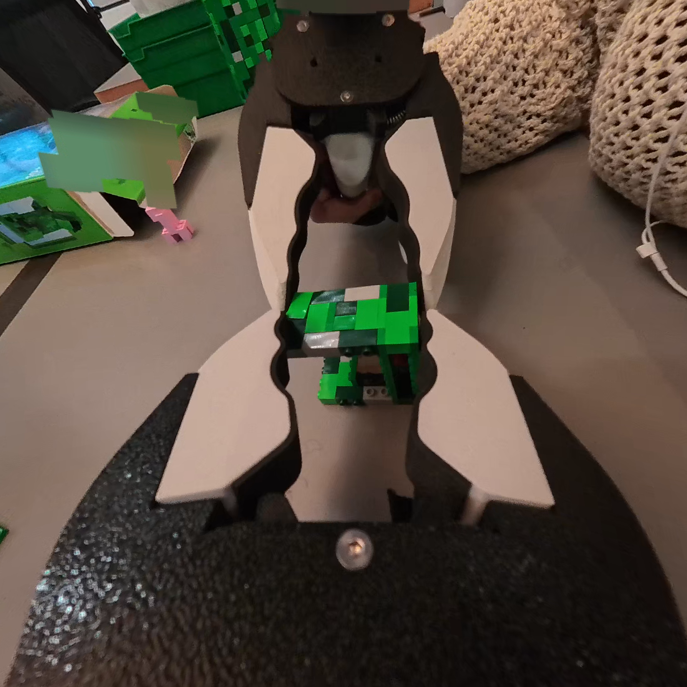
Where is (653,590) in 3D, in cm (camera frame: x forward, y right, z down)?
(4.9, 4.9, 3.9)

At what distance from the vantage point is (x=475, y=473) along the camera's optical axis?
0.213 ft

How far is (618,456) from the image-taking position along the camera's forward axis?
137 millimetres

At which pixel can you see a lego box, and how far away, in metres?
(30,220), 0.336 metres

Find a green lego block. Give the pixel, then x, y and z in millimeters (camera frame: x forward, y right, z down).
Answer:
(350, 320), at (133, 3, -10)

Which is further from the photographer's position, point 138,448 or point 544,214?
point 544,214

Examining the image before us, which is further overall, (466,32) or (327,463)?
(466,32)

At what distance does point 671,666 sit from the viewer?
0.137ft

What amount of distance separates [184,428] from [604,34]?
0.34 metres

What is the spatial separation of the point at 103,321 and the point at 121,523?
0.29 m

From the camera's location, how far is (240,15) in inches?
11.98

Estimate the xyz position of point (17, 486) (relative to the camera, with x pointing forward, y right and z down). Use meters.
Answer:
(0.207, -0.208, 0.091)

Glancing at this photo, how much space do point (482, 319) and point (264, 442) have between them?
0.536 feet

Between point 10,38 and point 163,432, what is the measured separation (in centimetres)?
171.6

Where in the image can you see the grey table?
(122, 344)

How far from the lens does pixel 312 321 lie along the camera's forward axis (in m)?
0.14

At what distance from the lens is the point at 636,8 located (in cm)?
14.8

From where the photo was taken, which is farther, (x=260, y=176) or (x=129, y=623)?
(x=260, y=176)

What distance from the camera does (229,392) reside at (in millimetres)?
86

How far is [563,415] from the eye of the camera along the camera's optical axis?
152 mm

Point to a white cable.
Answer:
[657,258]
